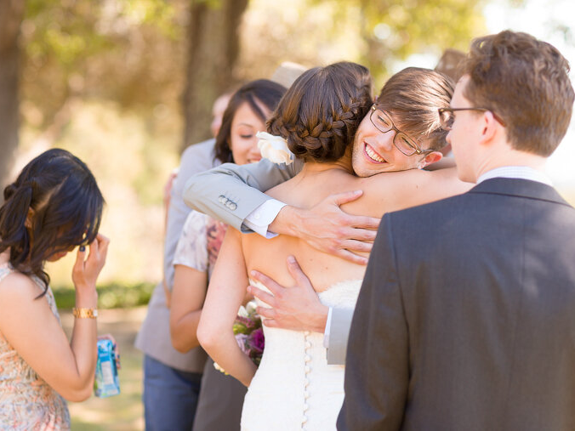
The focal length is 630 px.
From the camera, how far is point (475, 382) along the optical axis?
60.6 inches

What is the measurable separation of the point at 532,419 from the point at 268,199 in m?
1.10

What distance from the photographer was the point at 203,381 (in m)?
3.13

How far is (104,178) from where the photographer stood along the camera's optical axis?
22.1 metres

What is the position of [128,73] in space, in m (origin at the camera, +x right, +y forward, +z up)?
(-4.12, 16.36, 3.69)

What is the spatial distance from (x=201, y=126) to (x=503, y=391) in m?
7.02

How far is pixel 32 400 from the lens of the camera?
251 cm

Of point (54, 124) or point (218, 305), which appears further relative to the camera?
point (54, 124)

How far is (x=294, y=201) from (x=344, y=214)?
0.90 ft

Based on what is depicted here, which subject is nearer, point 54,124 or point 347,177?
point 347,177

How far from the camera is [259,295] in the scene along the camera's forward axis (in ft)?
7.21

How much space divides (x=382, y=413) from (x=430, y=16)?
11075mm

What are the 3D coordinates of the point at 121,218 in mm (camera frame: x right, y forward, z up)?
(-5770, 21883, -118)

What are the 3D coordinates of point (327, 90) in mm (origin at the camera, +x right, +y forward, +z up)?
(134, 2097, 415)

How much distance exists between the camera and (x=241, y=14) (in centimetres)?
857

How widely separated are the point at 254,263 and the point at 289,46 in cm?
1238

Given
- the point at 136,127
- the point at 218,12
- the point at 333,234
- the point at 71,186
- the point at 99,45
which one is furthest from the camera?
the point at 136,127

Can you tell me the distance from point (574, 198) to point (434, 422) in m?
25.2

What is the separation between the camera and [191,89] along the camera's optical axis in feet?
27.3

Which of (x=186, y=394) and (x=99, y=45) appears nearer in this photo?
(x=186, y=394)

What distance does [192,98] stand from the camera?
829 centimetres

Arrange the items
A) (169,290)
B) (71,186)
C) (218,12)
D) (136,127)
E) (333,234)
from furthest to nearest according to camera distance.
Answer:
1. (136,127)
2. (218,12)
3. (169,290)
4. (71,186)
5. (333,234)

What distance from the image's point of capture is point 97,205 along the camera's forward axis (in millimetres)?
2620
